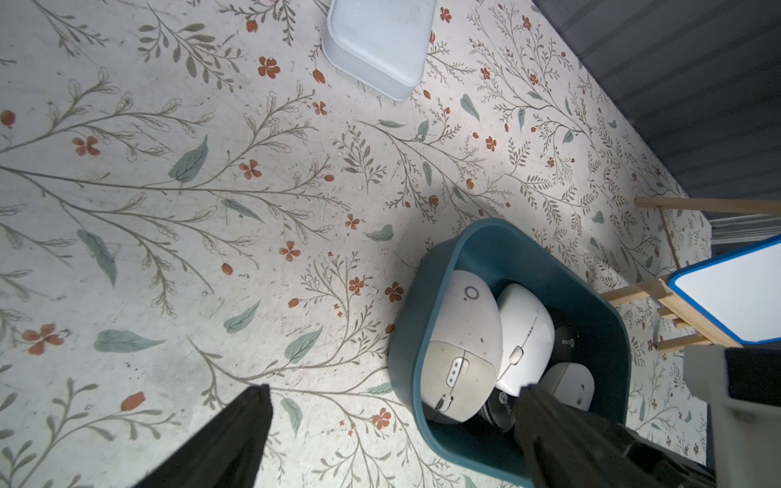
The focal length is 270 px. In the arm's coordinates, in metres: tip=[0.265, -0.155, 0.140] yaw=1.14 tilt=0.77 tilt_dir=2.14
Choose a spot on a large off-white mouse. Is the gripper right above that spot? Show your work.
Large off-white mouse: pixel (460, 338)
Going straight down, the gripper lands at: (313, 340)
Gap right in the image ≈ 0.084 m
Gap up in the image ≈ 0.004 m
Image right, in the arm's axes = (cos(yaw), sin(yaw)) = (cos(1.14), sin(1.14)) = (0.418, 0.909)
Image up, in the arm's axes = (-sin(yaw), cos(yaw)) = (-0.909, 0.418)
Move = gap right × image right + gap up × image up = 0.084 × (0.418, 0.909) + 0.004 × (-0.909, 0.418) = (0.031, 0.078) m
Goal = tip + move = (0.265, -0.155) + (0.031, 0.078) = (0.296, -0.077) m
Length of the move = √(0.031² + 0.078²) = 0.084 m
Lined up (within 0.02 m)? 0.084 ≥ 0.02, so no
